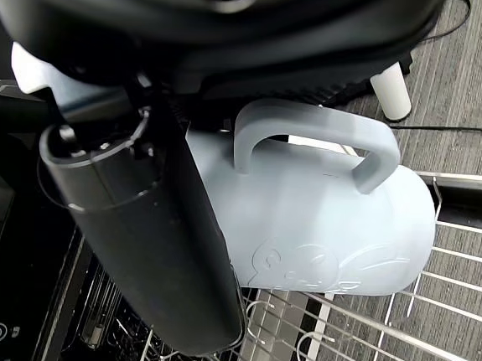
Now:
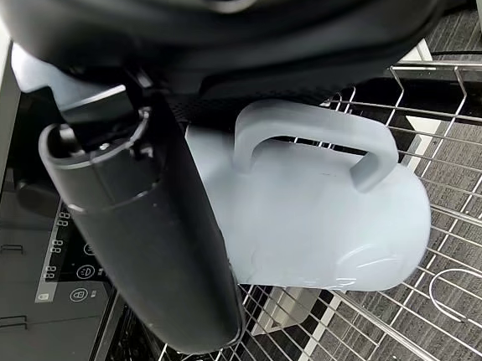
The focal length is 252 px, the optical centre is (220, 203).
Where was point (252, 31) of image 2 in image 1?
on the gripper
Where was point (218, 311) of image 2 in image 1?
on the gripper
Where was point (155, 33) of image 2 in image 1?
on the gripper
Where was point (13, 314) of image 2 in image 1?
out of view
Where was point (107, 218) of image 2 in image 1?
on the gripper
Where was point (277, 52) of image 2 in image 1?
on the gripper
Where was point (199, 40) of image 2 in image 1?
on the gripper
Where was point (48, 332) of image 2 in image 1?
out of view
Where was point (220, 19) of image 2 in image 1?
on the gripper
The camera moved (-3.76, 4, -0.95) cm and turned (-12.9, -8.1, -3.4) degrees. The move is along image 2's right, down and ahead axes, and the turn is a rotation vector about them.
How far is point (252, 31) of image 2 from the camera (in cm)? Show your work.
Match in image 1: it moves with the camera, so can't triangulate
Estimated depth ~ 4.6 cm
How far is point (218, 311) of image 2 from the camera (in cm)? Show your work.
Match in image 1: it moves with the camera, so can't triangulate
Estimated depth ~ 8.4 cm
